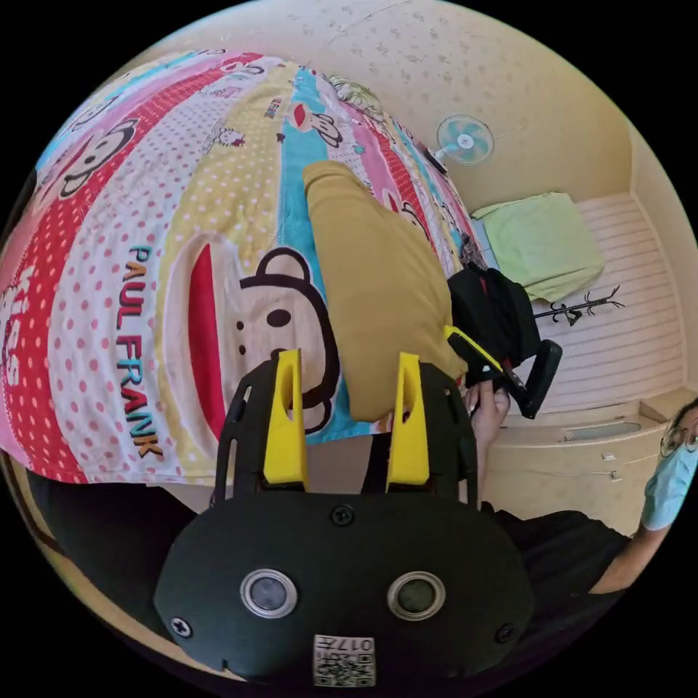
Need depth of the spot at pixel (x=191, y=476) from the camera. approx. 4.5 inches
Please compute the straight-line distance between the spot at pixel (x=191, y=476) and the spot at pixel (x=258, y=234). approx. 8.6 inches
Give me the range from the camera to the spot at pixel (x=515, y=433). approx. 57.5 inches
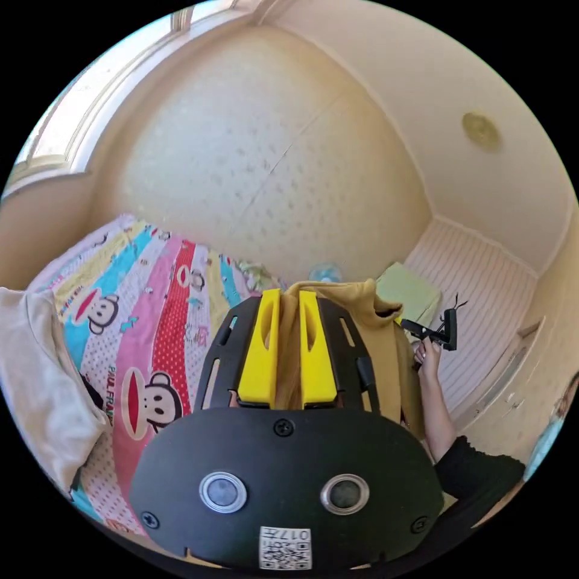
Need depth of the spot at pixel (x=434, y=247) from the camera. approx. 77.5 inches
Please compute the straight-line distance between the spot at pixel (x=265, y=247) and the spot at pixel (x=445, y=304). approx. 90.5 inches
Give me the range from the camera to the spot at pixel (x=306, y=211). approx. 52.2 inches
